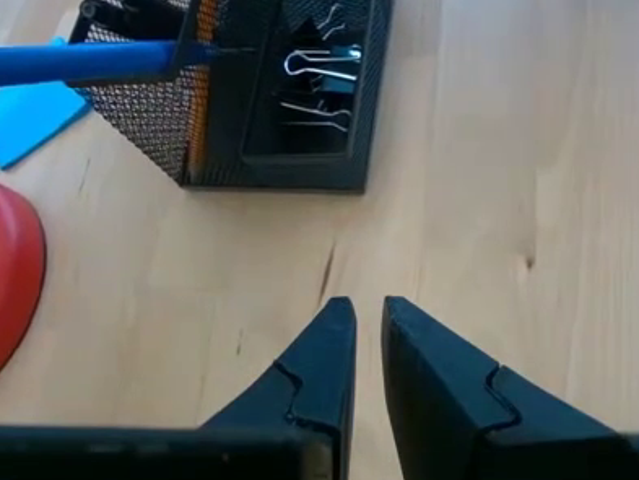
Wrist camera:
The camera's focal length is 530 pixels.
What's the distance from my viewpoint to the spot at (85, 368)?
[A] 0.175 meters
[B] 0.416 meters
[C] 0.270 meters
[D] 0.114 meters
[C] 0.270 meters
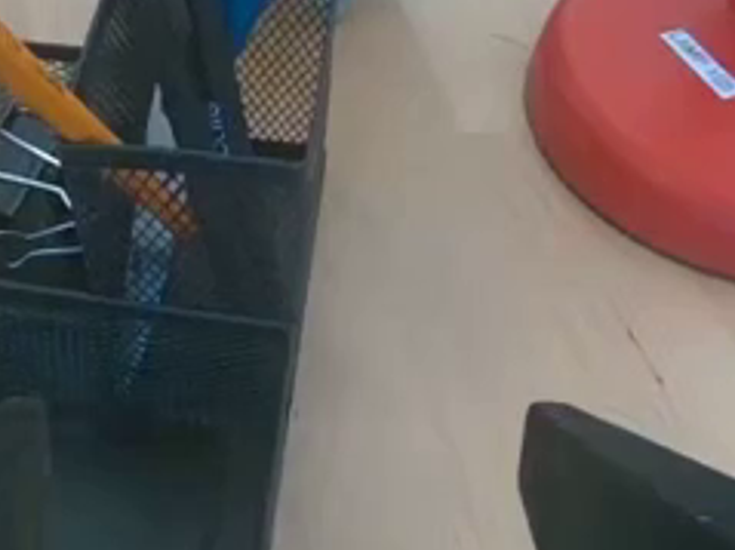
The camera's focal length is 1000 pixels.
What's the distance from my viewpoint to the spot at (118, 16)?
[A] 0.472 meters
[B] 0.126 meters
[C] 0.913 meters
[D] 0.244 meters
[D] 0.244 meters
